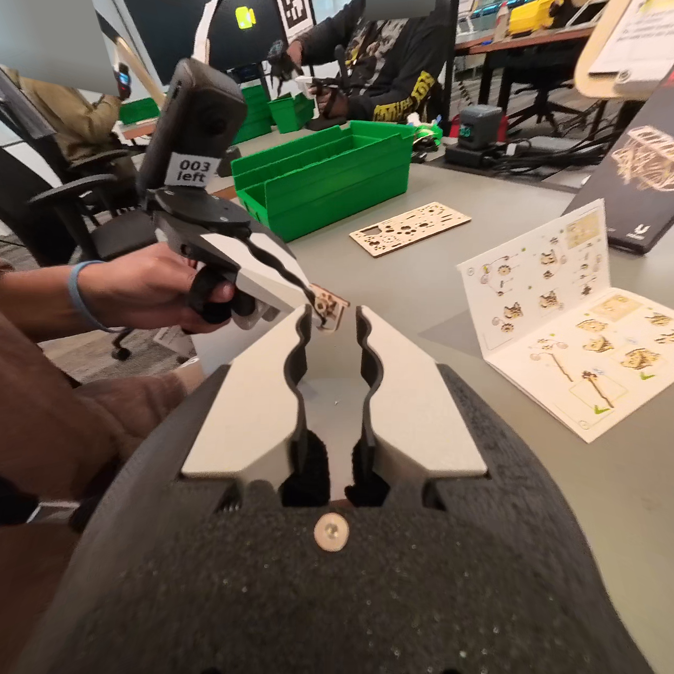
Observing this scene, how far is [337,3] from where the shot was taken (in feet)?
12.06

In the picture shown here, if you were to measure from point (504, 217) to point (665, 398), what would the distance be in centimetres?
30.9

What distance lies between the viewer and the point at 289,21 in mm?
1433

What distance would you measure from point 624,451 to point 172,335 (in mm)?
1291

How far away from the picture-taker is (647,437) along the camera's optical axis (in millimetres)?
191

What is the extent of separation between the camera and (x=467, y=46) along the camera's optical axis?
2.10 meters

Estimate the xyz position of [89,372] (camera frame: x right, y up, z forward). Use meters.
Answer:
(-1.175, -0.169, 1.342)

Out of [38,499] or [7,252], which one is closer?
[38,499]

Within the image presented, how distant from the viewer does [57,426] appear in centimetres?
20.2

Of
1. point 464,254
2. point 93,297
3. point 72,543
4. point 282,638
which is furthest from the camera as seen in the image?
point 464,254

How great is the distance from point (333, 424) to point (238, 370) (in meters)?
0.16

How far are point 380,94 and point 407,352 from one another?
4.762 ft

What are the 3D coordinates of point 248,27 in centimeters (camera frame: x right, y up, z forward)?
(-88.1, 307.4, 281.2)

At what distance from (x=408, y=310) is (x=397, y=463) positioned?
267mm

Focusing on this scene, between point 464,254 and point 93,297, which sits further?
point 464,254

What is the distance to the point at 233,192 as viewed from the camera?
28.53 inches

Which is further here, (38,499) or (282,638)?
(38,499)

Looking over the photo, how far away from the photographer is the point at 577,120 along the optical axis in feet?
7.29

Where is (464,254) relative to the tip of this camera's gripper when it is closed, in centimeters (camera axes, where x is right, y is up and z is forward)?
(16.9, 9.4, 22.1)

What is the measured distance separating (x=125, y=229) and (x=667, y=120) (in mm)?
1483

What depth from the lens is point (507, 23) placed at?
190.0 centimetres

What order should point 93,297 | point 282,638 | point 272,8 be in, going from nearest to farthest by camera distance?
point 282,638 < point 93,297 < point 272,8

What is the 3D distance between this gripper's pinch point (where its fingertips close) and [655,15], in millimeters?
533

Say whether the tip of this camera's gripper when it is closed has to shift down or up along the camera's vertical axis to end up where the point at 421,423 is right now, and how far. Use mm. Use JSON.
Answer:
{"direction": "down", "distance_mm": 38}

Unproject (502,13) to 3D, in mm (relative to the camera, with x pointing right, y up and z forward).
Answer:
(1078, 2101, 1838)

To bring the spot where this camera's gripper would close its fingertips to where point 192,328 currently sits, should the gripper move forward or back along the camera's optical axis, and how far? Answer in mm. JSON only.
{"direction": "forward", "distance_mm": 108}

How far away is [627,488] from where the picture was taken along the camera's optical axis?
0.17 m
